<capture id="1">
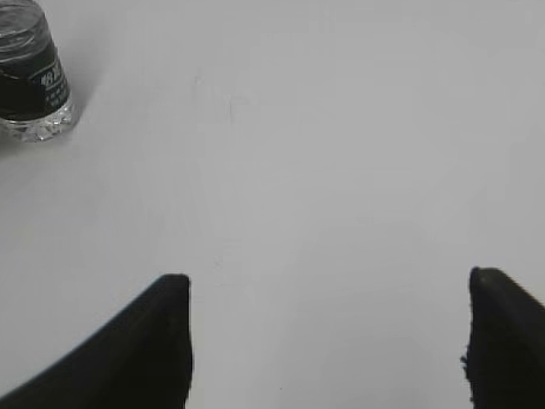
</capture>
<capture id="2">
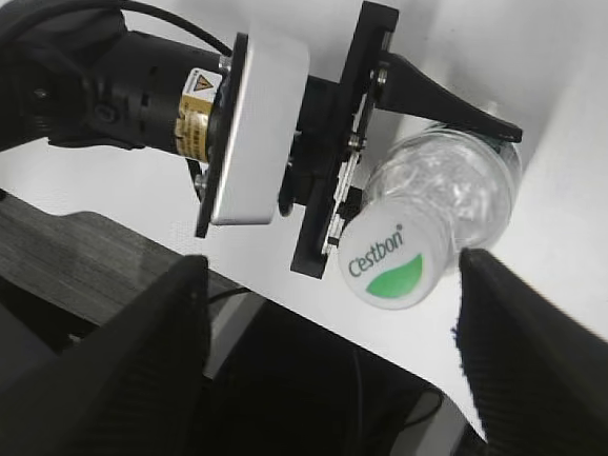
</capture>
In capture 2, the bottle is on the right.
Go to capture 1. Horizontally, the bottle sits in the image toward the left.
